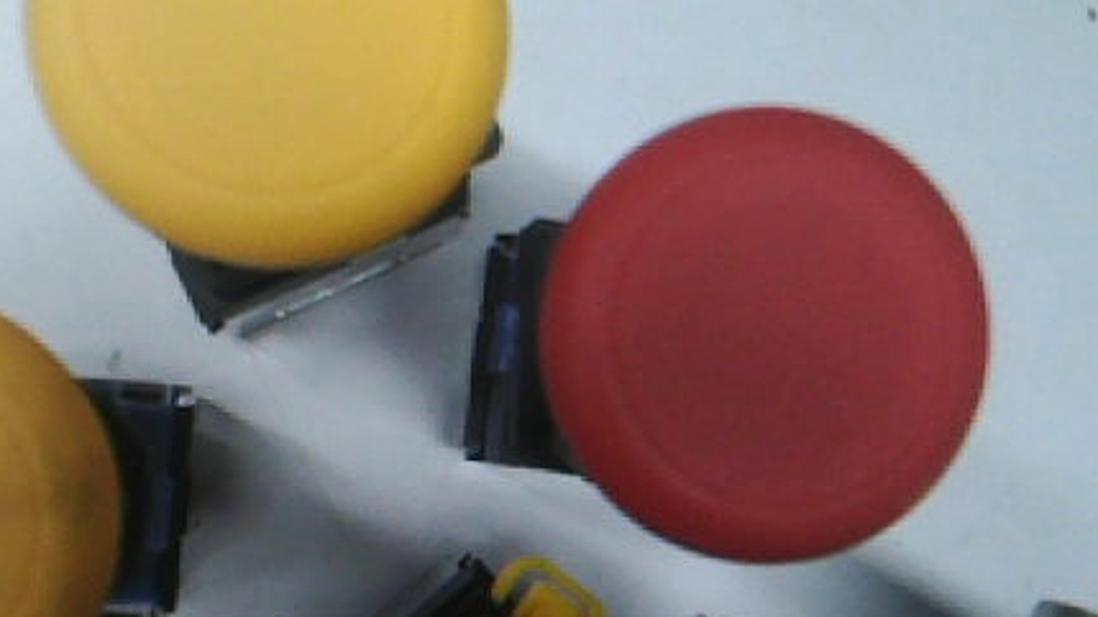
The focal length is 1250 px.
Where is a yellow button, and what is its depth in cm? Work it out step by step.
Position in the image: (270, 49)
Opposite edges: (37, 70), (502, 70)
Apparent span = 502 - 37 = 465 px
Real span ~ 3.6 cm
Distance from the camera = focal length * real span / apparent span = 1250 * 3.6 / 465 = 9.7 cm
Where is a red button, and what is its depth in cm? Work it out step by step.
Position in the image: (766, 339)
Opposite edges: (765, 108), (765, 559)
Apparent span = 559 - 108 = 451 px
Real span ~ 3.7 cm
Distance from the camera = focal length * real span / apparent span = 1250 * 3.7 / 451 = 10.3 cm
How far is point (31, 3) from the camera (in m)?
0.098
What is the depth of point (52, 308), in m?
0.170
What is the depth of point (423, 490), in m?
0.175
